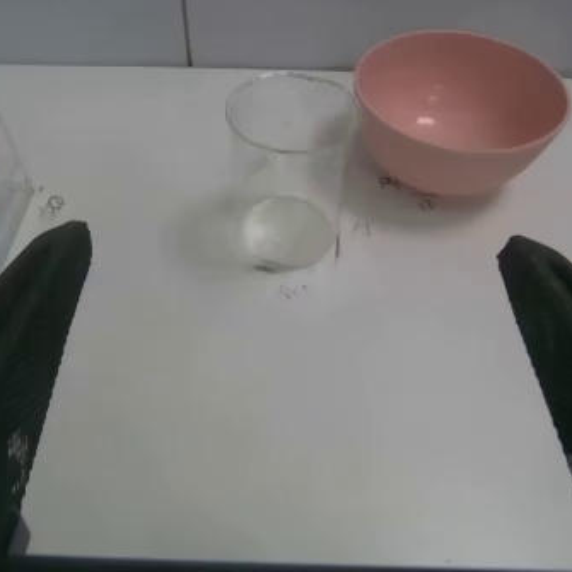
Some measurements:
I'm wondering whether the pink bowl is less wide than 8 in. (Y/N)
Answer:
Y
